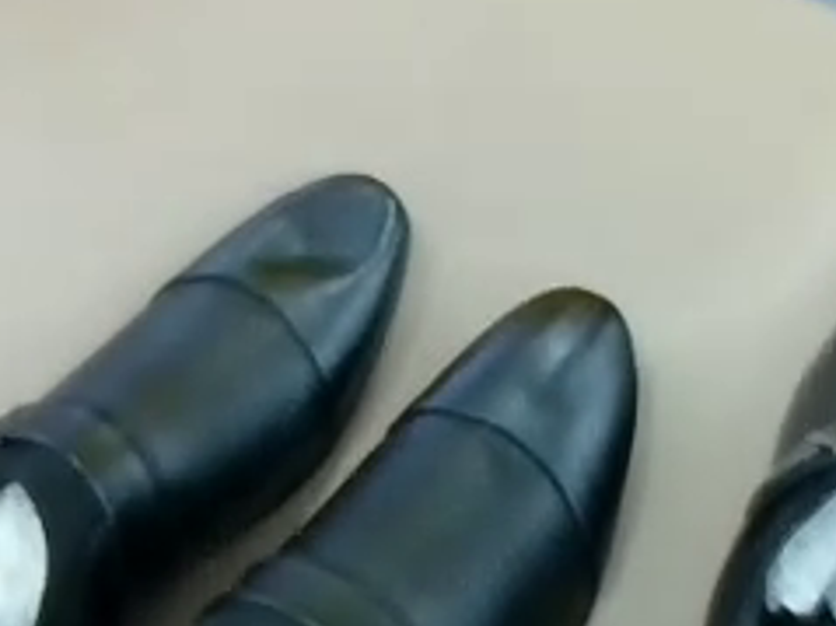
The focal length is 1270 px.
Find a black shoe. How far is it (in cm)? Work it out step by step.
Position in the image: (208, 410)
Edge pixels: (24, 405), (199, 555)
Size in the image = sqrt((199 - 24)**2 + (555 - 405)**2) = 230 px
Actual size ~ 7.3 cm
Distance = focal length * actual size / size in the image = 1270 * 7.3 / 230 = 40.3 cm
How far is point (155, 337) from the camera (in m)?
0.41
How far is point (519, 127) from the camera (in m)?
0.49
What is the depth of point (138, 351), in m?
0.41
